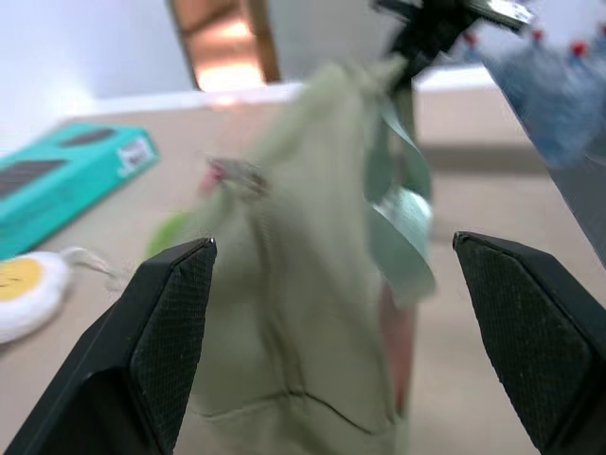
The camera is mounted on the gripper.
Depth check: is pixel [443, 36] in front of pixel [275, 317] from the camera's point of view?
No.
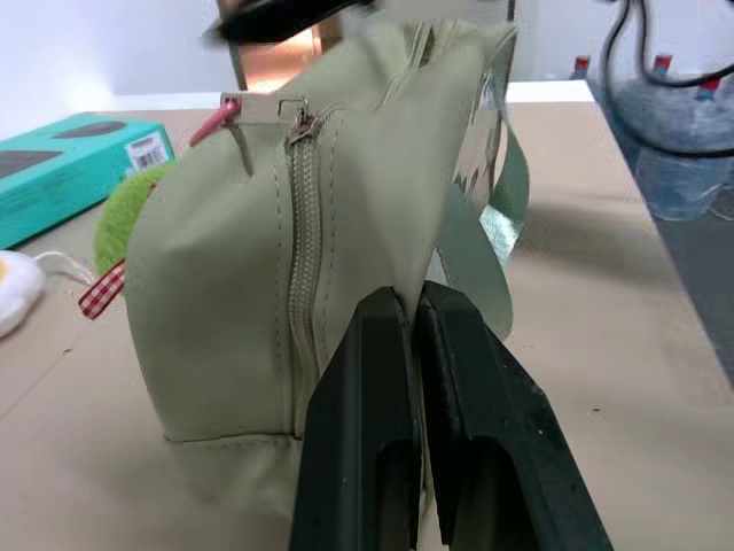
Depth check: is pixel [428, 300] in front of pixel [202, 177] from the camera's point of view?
Yes.
